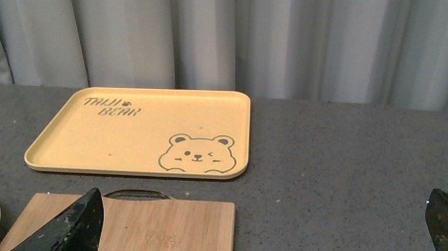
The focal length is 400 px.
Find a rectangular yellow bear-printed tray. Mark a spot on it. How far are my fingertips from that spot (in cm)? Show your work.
Where the fingertips would meet: at (254, 199), depth ~ 10.0 cm
Rectangular yellow bear-printed tray: at (112, 130), depth ~ 61.8 cm
Ahead = object depth - fingertip depth = 61.8 - 10.0 = 51.8 cm
Right of the fingertips ~ -18.3 cm
Down from the fingertips ~ 0.9 cm
Total distance = sqrt(ahead**2 + right**2 + down**2) = sqrt(51.8**2 + (-18.3)**2 + 0.9**2) = 54.9 cm
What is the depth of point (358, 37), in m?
0.654
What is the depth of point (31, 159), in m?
0.547
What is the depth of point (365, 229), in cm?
44.4
